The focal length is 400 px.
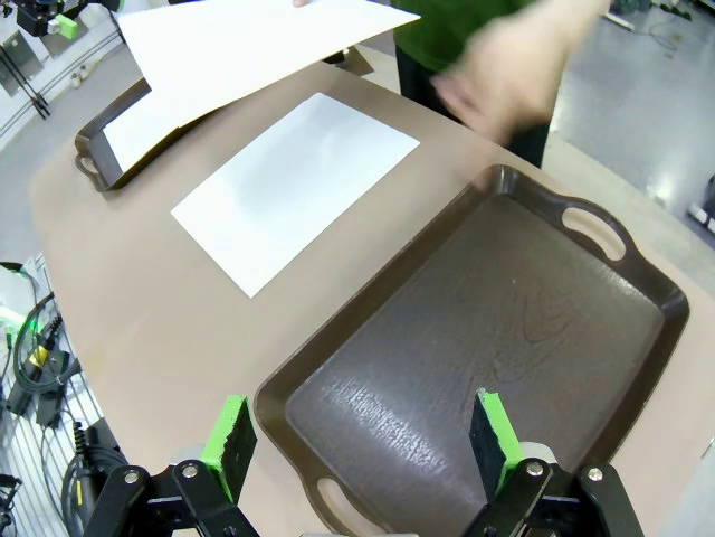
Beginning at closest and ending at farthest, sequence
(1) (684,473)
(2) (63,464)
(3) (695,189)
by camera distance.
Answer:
1. (1) (684,473)
2. (2) (63,464)
3. (3) (695,189)

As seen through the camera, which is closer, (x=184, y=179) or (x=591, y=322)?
(x=591, y=322)

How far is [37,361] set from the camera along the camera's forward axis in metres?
0.592

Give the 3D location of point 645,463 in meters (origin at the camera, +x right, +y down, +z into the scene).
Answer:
(0.277, 0.177, 0.293)

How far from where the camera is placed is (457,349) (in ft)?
1.234

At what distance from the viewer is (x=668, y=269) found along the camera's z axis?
1.225 ft

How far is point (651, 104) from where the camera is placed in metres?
1.623

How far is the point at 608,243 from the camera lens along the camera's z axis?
392mm

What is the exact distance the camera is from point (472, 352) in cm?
37.2

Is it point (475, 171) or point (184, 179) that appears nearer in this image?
point (475, 171)

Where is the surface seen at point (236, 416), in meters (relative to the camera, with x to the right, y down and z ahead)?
(-0.042, 0.046, 0.128)

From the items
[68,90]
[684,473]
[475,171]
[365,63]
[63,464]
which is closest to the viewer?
[684,473]

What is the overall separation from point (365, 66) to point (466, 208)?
192.2cm

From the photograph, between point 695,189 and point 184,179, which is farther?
point 695,189

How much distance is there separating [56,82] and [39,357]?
4191mm

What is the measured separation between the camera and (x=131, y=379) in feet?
1.385

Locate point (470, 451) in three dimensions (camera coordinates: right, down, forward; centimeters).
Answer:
(9.9, 15.2, 33.0)

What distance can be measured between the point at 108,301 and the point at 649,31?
11.161 feet

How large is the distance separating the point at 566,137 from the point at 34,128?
451.8cm

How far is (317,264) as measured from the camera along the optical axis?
451 mm

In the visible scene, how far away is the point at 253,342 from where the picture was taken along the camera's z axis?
1.377 feet

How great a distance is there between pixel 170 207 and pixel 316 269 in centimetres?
26.1

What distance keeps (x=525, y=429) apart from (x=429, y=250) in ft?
0.676
